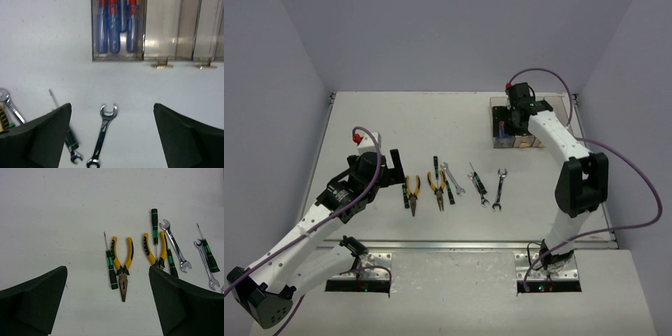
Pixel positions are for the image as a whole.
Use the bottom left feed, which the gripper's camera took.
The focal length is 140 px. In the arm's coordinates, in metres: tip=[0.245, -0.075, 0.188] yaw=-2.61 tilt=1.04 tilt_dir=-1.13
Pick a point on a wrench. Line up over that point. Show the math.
Wrench: pixel (175, 246)
Spot straight below the gripper: (99, 272)
Gap right in the image ≈ 0.202 m
Gap up in the image ≈ 0.064 m
Image right, in the arm's axes = (cos(yaw), sin(yaw)) = (cos(-2.61), sin(-2.61)) = (-0.862, -0.507)
Image up, in the arm's axes = (-sin(yaw), cos(yaw)) = (0.507, -0.862)
Move = gap right × image right + gap up × image up = 0.202 × (-0.862, -0.507) + 0.064 × (0.507, -0.862) = (-0.142, -0.158) m
Target = tip + move = (0.245, -0.075) + (-0.142, -0.158) = (0.103, -0.233) m
Length of the move = √((-0.142)² + (-0.158)²) = 0.212 m
Lined up already (within 0.02 m)? 0.212 ≥ 0.02, so no
